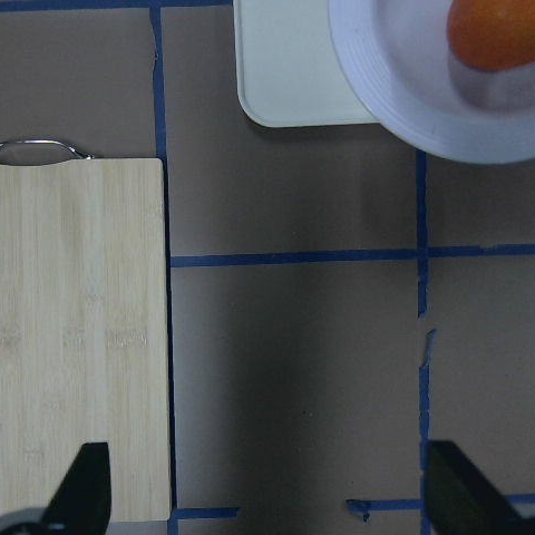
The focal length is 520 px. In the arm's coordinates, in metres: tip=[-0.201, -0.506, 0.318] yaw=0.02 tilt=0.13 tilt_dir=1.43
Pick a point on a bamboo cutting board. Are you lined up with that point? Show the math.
Bamboo cutting board: pixel (31, 336)
Going straight down, the gripper lands at: (232, 334)
Error right in the picture ≈ -0.184 m
Error up in the picture ≈ 0.005 m
Picture right, in the arm's axes = (cos(yaw), sin(yaw)) = (cos(0.02), sin(0.02)) = (1.000, 0.020)
Picture up, in the arm's axes = (-sin(yaw), cos(yaw)) = (-0.020, 1.000)
Move = error right · picture right + error up · picture up = -0.184 · (1.000, 0.020) + 0.005 · (-0.020, 1.000) = (-0.184, 0.001) m
New position = tip + move = (-0.201, -0.506) + (-0.184, 0.001) = (-0.385, -0.505) m
Distance to move = √((-0.184)² + 0.001²) = 0.184 m
Lined up (within 0.02 m)? 0.184 ≥ 0.02, so no
